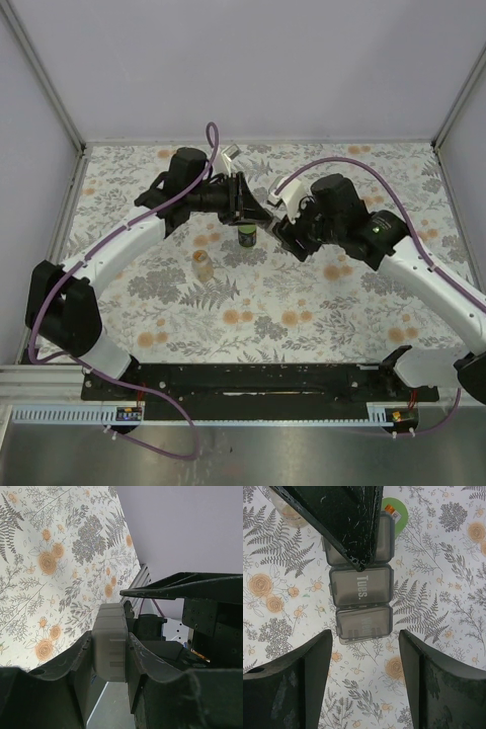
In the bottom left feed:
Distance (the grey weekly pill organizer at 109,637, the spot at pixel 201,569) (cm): 70.3
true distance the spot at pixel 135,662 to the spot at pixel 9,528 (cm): 34.2
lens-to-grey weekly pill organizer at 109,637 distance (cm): 12.2
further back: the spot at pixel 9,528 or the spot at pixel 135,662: spot at pixel 9,528
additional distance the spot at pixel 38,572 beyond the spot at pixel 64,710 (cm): 30.8
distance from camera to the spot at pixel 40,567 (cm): 37.2
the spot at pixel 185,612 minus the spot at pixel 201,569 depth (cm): -50.6
